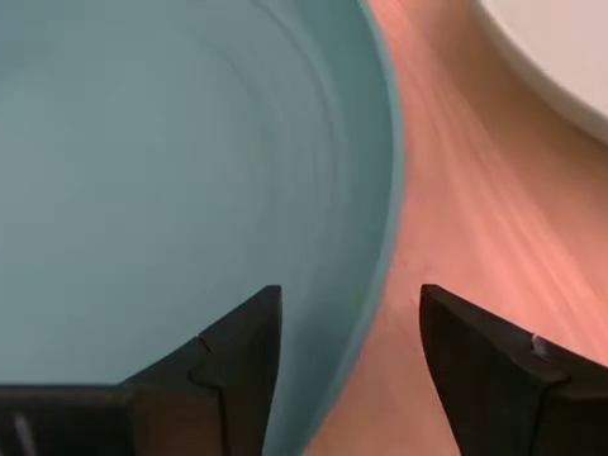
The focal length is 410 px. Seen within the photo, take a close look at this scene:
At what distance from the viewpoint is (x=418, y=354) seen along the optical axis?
117mm

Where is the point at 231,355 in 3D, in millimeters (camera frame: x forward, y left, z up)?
(68, 12, -21)

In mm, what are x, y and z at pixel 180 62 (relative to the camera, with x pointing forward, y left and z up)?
(164, 48, 65)

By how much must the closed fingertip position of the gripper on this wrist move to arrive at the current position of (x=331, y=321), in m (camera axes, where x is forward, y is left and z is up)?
(0.018, 0.003, -0.009)

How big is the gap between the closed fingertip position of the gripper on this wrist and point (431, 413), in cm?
3.8

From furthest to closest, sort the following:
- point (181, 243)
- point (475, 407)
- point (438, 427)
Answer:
point (181, 243) → point (438, 427) → point (475, 407)

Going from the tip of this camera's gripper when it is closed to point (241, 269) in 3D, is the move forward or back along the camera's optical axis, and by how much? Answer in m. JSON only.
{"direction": "forward", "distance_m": 0.028}

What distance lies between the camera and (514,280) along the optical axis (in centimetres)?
11.8

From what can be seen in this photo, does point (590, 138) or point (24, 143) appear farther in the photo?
point (24, 143)

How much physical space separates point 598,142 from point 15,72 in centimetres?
21.9

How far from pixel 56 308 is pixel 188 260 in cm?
4.8

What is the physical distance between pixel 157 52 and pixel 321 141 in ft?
0.258

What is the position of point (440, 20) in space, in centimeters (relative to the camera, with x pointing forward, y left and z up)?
(15.0, -4.9, 7.5)

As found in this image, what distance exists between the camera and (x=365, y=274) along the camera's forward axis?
0.130m

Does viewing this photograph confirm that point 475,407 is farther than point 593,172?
No

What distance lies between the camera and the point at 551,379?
0.060m

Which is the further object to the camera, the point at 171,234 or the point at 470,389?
the point at 171,234

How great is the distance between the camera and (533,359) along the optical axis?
67 mm

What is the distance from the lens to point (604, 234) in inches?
4.66

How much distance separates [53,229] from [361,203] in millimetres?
110

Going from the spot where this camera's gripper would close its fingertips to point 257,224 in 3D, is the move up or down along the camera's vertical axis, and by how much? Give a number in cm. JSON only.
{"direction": "up", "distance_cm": 2.0}

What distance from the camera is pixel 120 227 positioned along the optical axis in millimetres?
147

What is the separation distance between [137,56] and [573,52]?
16.0cm

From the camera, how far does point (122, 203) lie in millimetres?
150

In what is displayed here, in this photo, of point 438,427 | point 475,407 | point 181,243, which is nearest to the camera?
point 475,407

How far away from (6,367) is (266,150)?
11.1 cm

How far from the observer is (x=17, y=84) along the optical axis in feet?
0.562
